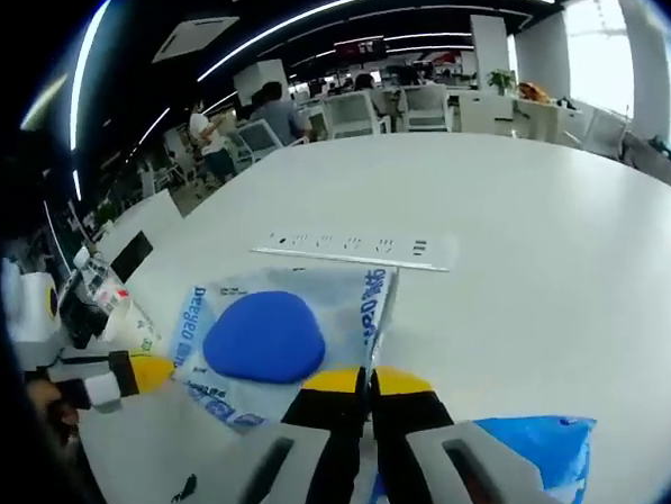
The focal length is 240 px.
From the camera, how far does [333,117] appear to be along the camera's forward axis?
7.071ft

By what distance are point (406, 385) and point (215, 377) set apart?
0.189m

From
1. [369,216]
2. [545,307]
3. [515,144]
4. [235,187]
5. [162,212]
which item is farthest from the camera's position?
[162,212]

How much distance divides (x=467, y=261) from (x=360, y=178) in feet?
0.985

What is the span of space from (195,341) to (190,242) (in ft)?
1.124

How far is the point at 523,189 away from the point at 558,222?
0.100 metres

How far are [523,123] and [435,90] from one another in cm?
119.9

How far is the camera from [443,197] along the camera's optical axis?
0.337 metres

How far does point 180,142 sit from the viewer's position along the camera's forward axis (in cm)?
410.0

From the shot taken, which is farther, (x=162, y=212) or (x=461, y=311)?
(x=162, y=212)

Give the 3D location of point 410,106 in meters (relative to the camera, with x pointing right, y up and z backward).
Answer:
(0.746, 1.551, -2.076)

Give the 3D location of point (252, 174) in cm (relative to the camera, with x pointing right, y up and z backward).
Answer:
(-29.2, 26.6, -75.9)

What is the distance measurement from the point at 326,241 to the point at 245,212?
0.268 meters

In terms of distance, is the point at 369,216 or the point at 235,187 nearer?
the point at 369,216

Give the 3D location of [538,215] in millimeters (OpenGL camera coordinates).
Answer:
(289, 57, -246)

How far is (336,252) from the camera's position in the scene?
0.302m

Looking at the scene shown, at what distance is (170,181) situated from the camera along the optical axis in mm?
4230

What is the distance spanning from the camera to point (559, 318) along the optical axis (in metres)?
0.140

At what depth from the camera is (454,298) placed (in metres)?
0.201

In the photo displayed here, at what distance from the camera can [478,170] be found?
0.384 meters

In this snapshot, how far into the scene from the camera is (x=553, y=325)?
0.139m

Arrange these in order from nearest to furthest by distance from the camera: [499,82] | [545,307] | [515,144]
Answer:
[545,307]
[515,144]
[499,82]

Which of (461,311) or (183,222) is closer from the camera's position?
(461,311)
